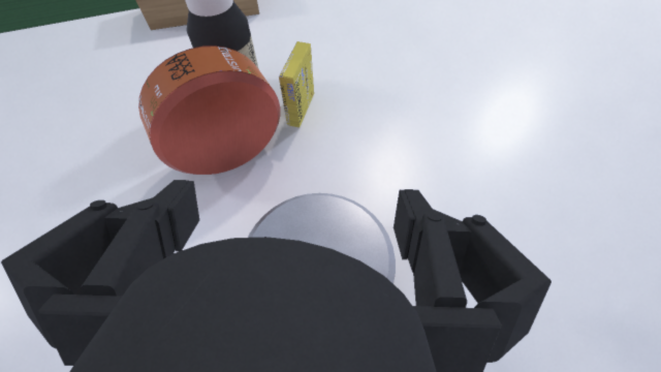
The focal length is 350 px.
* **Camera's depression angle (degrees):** 58
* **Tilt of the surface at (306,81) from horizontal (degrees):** 90
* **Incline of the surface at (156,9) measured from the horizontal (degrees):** 90
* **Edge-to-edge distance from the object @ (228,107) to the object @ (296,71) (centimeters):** 0.8
